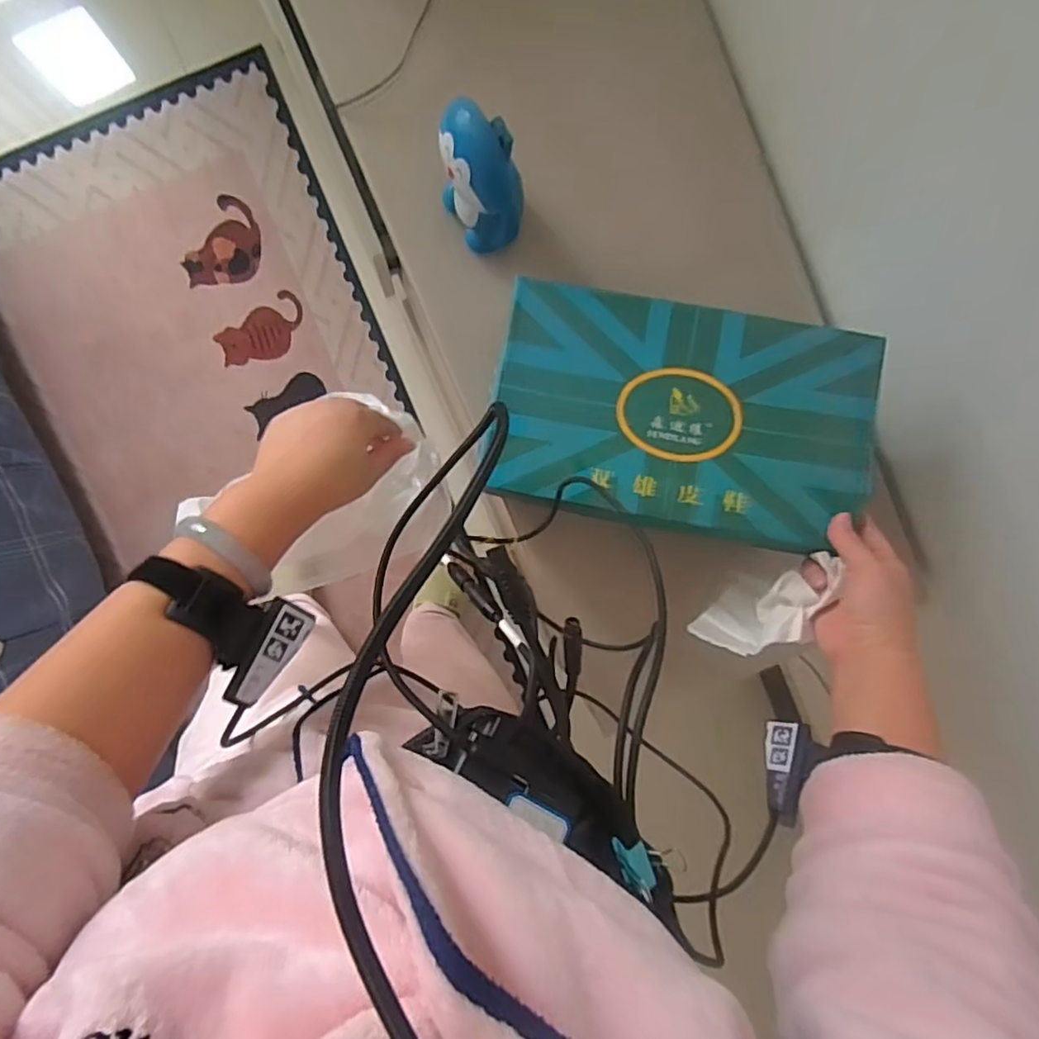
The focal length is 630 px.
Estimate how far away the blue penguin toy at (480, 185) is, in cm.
60.2
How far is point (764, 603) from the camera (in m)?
0.575
